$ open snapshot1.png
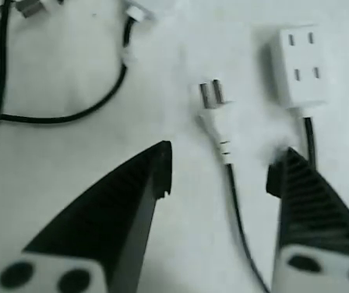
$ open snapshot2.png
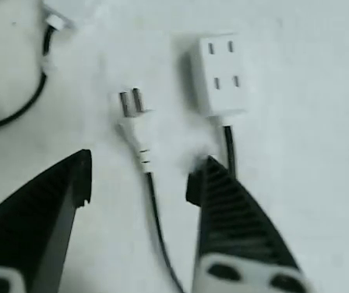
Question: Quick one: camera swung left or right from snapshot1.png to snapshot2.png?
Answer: right

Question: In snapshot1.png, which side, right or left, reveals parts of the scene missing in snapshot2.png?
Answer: left

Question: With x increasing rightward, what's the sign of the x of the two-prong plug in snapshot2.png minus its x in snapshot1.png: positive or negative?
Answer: negative

